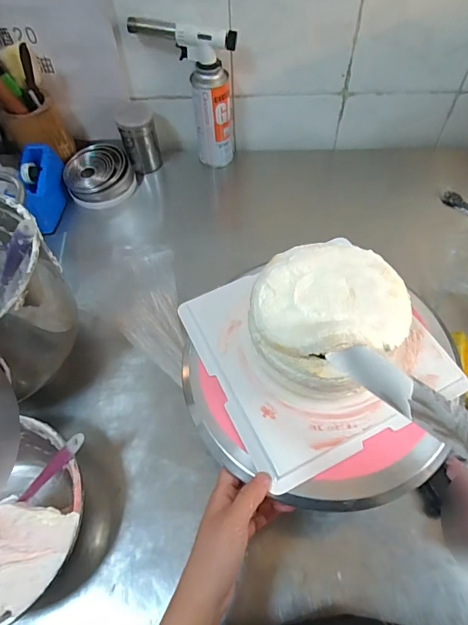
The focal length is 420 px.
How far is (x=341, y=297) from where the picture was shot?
1.251 feet

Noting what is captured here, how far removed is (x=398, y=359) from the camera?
437 mm

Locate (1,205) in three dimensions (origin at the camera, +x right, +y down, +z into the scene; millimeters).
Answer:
(-273, -125, 497)

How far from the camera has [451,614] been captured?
0.442 m

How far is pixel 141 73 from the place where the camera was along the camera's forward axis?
0.732 metres

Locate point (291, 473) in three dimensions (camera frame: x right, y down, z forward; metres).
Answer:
(0.053, 0.148, 0.390)

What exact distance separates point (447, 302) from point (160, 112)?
60.4cm

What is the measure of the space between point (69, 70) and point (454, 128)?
714 millimetres

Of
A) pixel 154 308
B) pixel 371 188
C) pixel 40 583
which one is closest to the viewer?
pixel 40 583

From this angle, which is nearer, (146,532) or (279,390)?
(279,390)

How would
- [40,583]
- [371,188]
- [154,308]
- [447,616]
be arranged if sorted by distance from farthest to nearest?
[371,188] → [154,308] → [447,616] → [40,583]

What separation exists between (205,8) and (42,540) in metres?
0.736

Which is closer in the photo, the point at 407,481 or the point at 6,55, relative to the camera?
the point at 407,481

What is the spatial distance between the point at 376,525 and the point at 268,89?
0.697 metres

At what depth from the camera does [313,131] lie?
812mm

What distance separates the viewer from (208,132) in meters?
0.757

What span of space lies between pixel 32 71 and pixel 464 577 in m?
0.913

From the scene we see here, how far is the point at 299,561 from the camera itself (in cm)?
46.8

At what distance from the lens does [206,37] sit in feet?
2.093

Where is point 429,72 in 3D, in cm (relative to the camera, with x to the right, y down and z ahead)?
(33.0, -40.5, 71.3)

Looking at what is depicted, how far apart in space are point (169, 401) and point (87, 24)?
637mm

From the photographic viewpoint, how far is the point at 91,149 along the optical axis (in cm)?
76.0
